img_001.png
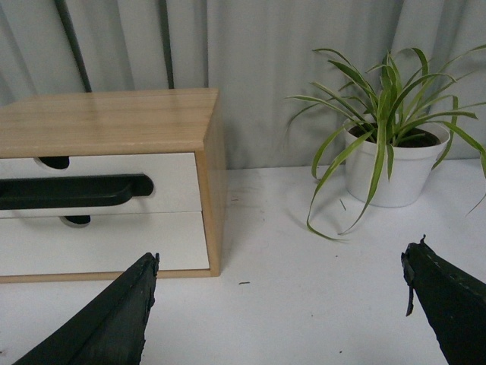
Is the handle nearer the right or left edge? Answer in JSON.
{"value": "left"}
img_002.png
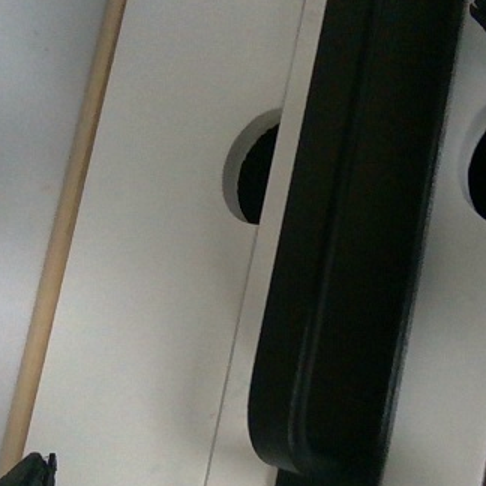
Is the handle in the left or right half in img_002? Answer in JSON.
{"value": "right"}
